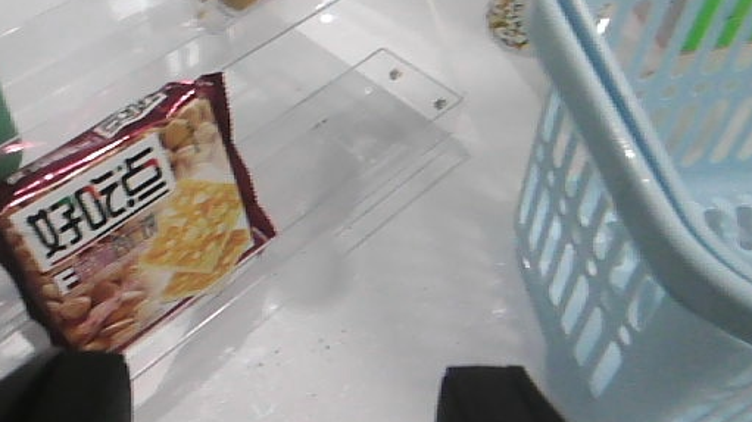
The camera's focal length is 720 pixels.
**Which way, left or right, should the maroon-edged cracker packet be dragged across the image to reach the light-blue basket located at (642, 208)?**
Right

**Is a finger opening of 20 cm too small for the maroon-edged cracker packet?**
No

